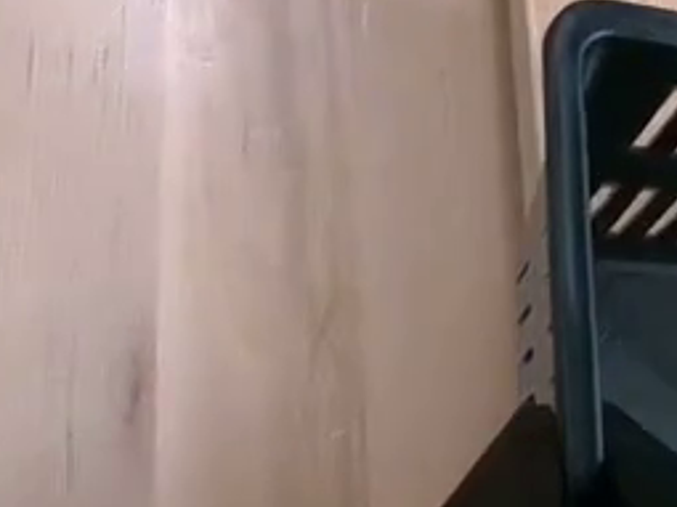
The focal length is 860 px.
Is it the case that the point at x=426, y=27 is closer to the camera than the basket wall near x=558, y=293?
No.

Distance of the basket wall near x=558, y=293 relative to the point at x=455, y=476 (centimeters)? Number only.
9.3

Range to the point at x=383, y=293 (centimeters)? Number only.
18.8

